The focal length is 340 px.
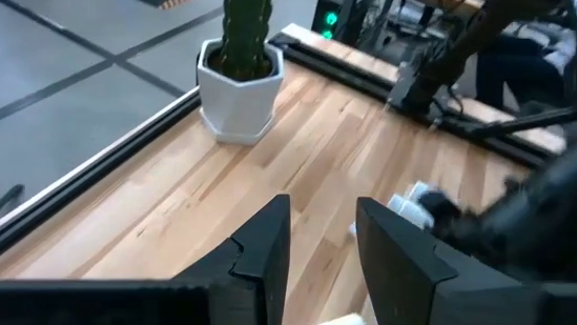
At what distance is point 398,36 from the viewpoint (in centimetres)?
253.9

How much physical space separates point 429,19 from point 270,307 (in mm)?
3294

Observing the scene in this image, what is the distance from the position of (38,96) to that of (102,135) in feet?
1.53

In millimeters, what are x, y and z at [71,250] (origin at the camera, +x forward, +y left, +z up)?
(426, 267, -109)

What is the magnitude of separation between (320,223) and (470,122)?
44.7 cm

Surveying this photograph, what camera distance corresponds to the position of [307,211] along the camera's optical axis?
1.732 ft

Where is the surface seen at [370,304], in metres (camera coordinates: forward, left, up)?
(0.445, -0.107, -0.185)

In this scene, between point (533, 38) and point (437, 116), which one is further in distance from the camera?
point (533, 38)

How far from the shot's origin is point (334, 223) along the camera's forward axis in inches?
20.59

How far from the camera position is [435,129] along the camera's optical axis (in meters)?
0.74

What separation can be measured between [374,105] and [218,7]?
2536 mm

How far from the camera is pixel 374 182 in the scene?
59.6 cm

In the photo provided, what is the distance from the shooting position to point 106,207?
18.62 inches

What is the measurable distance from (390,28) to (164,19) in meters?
1.73

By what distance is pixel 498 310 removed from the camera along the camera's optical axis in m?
0.04

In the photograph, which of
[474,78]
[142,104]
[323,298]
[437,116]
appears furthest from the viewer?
[474,78]

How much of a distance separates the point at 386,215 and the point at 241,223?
1.383 ft

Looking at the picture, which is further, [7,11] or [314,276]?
[7,11]

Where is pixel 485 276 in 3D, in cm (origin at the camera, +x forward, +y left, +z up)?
(6.0, -3.5, -2.0)

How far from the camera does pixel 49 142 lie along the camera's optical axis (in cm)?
159.3

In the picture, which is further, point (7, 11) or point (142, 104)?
point (7, 11)

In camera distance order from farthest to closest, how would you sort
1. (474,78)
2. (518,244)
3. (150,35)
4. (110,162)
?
(150,35)
(474,78)
(110,162)
(518,244)

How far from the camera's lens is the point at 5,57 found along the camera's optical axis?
1.96 metres
